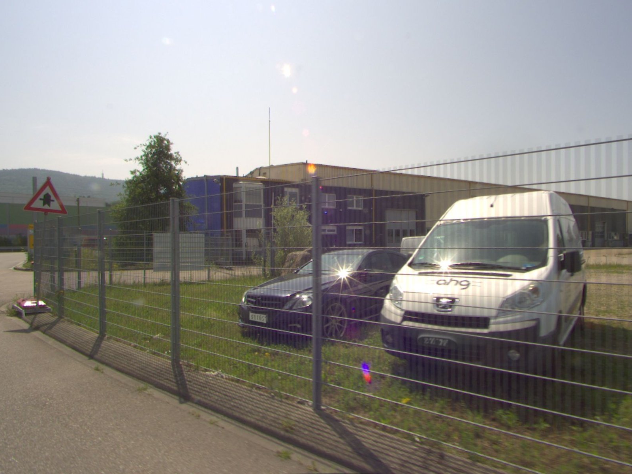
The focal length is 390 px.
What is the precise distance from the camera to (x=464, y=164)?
271 centimetres

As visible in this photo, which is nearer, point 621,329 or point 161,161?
point 621,329

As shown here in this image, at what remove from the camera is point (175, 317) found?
808 centimetres

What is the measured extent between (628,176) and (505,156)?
68cm

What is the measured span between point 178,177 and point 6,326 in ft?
82.8

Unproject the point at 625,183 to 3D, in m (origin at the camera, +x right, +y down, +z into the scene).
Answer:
(1.75, -0.29, 2.13)

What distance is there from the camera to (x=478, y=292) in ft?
12.4

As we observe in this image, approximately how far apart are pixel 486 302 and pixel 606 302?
8.21 m

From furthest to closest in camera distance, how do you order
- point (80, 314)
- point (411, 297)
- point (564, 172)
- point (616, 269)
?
point (616, 269) > point (80, 314) > point (411, 297) > point (564, 172)

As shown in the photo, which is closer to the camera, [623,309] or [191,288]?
[623,309]

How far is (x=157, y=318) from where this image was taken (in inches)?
308

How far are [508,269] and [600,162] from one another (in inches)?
85.5

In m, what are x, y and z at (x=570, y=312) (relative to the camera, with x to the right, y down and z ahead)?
(2.93, 0.83, 4.33)

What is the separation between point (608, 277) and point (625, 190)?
705 inches

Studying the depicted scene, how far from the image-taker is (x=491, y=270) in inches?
162

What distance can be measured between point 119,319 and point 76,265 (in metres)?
1.28

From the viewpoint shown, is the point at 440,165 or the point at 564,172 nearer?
the point at 564,172

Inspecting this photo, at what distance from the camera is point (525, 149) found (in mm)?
2409

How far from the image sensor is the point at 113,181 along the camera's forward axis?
29571 mm

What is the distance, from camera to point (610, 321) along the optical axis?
23.2ft

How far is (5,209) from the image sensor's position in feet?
195

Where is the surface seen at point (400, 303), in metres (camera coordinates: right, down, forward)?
(1.00, 0.76, 4.54)

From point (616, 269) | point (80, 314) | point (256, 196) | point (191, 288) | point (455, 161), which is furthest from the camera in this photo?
point (256, 196)
